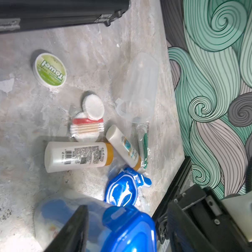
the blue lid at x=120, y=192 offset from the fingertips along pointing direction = 16 cm.
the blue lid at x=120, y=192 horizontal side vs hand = Left.
